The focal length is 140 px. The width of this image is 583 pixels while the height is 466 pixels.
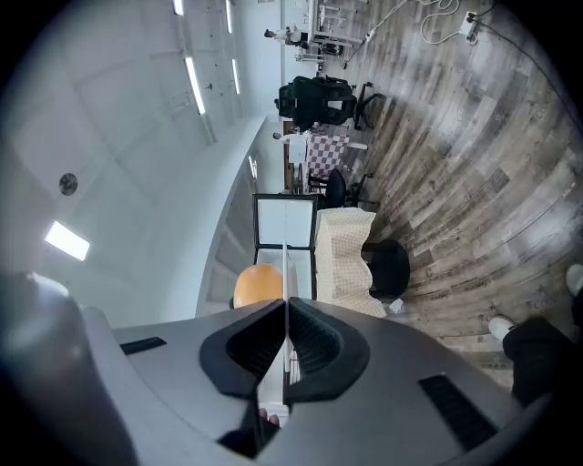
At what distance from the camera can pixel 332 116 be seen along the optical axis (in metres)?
1.297

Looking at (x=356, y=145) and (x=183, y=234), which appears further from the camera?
(x=183, y=234)

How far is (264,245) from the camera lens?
109.0 centimetres

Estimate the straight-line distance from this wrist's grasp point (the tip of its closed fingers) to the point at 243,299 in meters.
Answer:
0.053

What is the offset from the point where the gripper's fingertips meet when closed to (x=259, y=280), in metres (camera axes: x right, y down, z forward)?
(-0.027, -0.001, 0.030)

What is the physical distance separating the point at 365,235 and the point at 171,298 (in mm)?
2605

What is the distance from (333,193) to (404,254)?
1011 millimetres

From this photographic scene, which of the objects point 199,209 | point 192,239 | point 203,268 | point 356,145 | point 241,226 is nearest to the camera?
point 356,145

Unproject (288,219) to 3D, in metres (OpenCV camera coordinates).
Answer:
(-0.024, -0.083, 1.014)

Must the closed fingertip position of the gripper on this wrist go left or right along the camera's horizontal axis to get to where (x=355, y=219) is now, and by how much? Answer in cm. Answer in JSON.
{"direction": "right", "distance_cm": 42.4}

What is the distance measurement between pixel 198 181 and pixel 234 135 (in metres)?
2.498

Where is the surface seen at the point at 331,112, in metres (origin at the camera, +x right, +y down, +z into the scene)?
(0.449, -1.350, 1.246)

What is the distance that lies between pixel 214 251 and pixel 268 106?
5995 millimetres

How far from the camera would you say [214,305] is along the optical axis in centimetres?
338.7

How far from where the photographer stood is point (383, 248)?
1129 mm

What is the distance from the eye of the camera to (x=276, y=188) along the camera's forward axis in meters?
4.952

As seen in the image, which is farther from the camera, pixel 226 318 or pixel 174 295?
pixel 174 295

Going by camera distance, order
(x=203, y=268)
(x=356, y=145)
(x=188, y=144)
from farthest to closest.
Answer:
(x=188, y=144) > (x=203, y=268) > (x=356, y=145)

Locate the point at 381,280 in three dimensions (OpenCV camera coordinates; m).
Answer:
(0.888, 0.494, 1.181)

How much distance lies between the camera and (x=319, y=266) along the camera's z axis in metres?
0.978

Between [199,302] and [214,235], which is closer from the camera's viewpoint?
[199,302]

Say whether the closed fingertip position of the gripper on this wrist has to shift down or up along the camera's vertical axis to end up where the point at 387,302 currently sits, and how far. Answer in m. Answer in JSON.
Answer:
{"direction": "down", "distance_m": 0.651}

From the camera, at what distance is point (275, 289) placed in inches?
5.30

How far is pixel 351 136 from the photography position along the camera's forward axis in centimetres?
191.1

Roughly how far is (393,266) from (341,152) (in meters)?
1.470

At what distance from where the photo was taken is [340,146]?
1.519m

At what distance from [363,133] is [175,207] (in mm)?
3677
